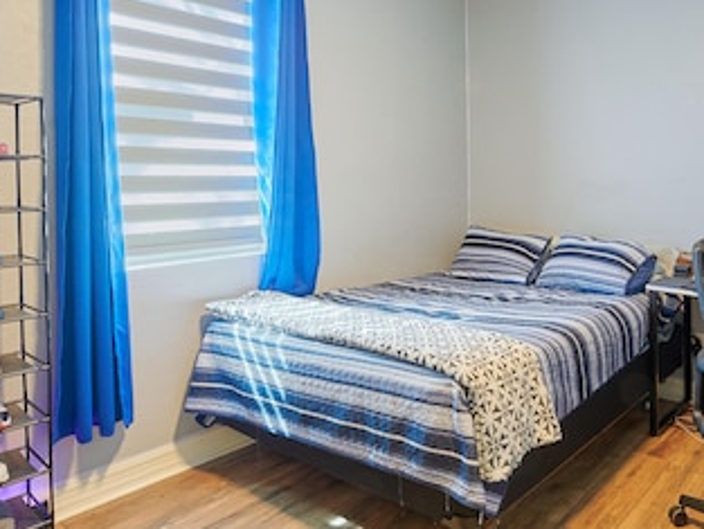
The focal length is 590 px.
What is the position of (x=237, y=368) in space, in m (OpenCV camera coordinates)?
(-0.44, 0.42, 2.75)

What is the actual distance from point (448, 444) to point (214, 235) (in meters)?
1.68

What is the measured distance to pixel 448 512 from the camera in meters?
1.98

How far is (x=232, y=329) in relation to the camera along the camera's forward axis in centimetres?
283

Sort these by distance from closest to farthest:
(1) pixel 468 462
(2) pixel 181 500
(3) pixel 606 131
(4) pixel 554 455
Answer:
(1) pixel 468 462 → (4) pixel 554 455 → (2) pixel 181 500 → (3) pixel 606 131

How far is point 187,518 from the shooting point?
264cm

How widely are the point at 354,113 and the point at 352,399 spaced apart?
187cm

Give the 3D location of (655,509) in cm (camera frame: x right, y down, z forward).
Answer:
(119, 96, 224)

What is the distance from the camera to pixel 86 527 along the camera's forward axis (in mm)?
2664

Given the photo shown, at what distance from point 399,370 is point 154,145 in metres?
1.54

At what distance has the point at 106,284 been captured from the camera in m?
2.61

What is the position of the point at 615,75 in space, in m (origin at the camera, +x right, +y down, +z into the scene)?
(1.62, -1.16, 3.28)

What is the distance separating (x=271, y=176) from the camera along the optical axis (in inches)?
122

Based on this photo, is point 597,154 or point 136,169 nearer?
point 136,169

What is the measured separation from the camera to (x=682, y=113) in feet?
9.86

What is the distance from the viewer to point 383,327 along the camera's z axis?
236cm

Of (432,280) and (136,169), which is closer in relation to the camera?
(136,169)

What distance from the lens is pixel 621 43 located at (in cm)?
322

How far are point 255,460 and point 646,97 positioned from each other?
2867mm

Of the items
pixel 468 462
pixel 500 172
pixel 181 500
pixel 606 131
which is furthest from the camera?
pixel 500 172

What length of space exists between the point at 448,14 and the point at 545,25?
0.72 metres

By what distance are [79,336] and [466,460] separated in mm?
1547
